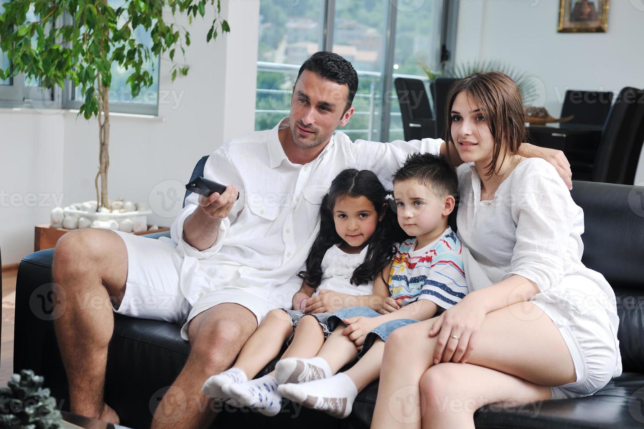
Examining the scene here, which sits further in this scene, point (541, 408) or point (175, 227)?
point (175, 227)

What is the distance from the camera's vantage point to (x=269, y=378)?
1348 millimetres

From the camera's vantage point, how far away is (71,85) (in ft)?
12.6

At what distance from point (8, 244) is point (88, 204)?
0.52 metres

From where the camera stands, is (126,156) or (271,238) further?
(126,156)

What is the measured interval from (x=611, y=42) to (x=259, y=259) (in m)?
4.53

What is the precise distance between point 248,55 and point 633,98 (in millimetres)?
2045

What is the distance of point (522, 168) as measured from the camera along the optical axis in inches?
59.4

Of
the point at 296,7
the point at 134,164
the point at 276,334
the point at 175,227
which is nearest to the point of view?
the point at 276,334

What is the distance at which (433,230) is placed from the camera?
168 centimetres

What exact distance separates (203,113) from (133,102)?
60 cm

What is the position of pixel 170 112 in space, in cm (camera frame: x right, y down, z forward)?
(-79, -54, 345)

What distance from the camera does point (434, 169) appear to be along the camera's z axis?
5.43ft

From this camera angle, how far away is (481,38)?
6.01 m

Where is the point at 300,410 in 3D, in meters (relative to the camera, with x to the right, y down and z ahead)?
(-0.05, 0.43, 1.43)

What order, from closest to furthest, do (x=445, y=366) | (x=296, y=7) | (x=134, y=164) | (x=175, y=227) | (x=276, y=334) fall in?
(x=445, y=366) → (x=276, y=334) → (x=175, y=227) → (x=134, y=164) → (x=296, y=7)

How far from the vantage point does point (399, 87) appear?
168 inches

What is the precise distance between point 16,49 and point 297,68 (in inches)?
82.8

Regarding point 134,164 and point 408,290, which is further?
point 134,164

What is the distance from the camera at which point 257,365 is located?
1452 millimetres

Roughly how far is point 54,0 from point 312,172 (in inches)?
67.1

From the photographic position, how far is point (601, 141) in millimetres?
3673

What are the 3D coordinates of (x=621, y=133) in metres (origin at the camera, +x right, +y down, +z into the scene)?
(1.64, -0.44, 3.62)
